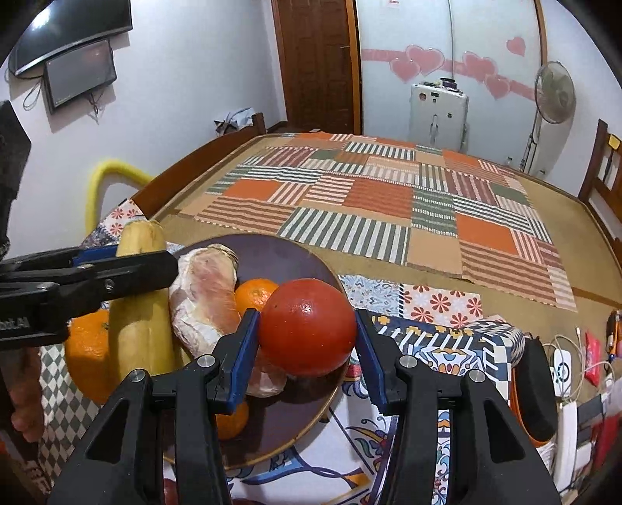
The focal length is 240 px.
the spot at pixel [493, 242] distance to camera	45.9 cm.
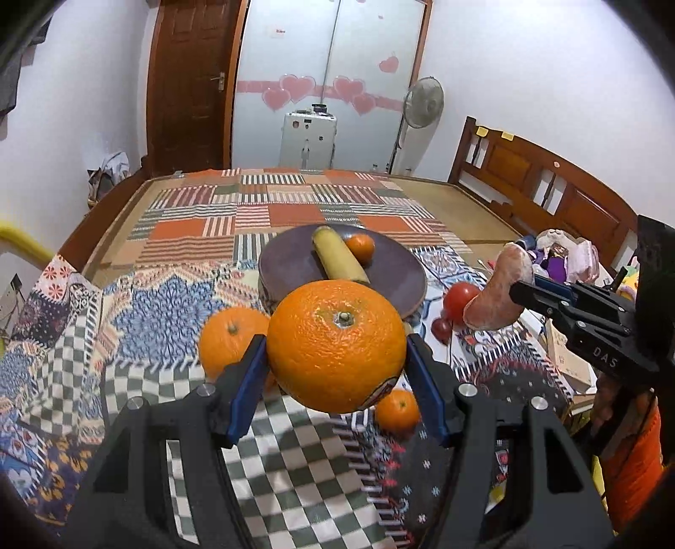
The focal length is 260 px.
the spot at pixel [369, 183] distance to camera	125.6 cm.
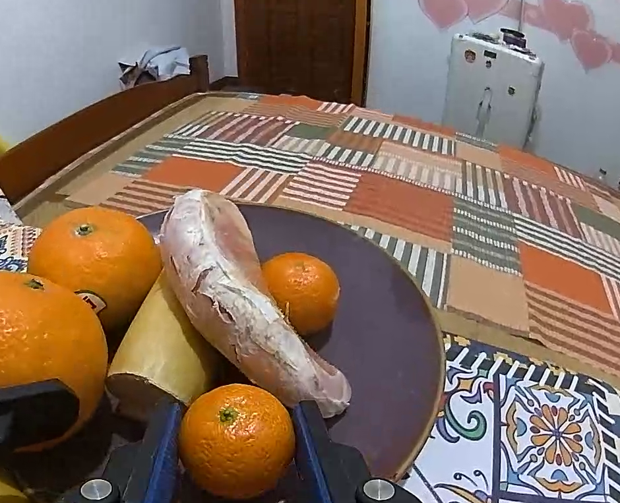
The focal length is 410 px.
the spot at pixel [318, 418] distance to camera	10.3 cm.
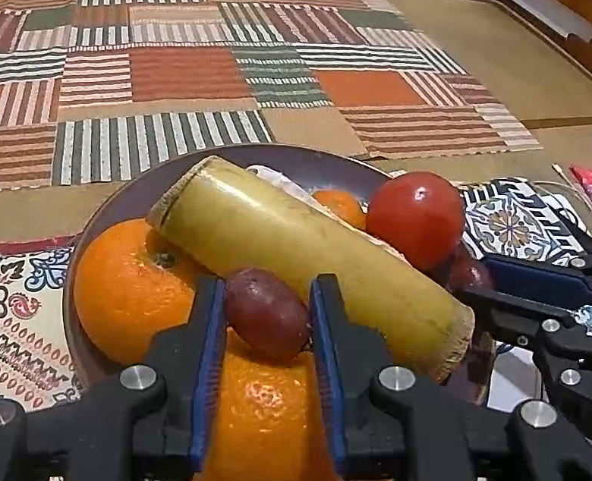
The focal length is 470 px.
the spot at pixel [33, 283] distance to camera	20.5 cm.
